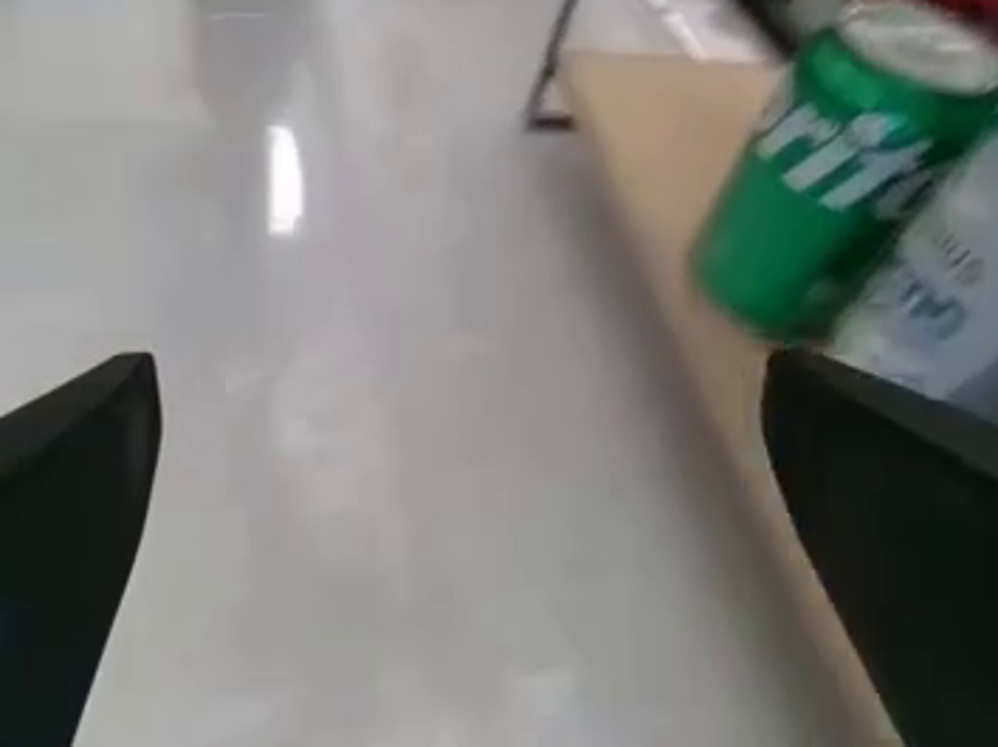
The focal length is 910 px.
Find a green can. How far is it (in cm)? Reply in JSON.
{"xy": [886, 100], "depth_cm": 29.5}
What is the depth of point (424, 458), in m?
0.355
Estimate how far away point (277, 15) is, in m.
0.576
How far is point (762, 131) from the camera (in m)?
0.340
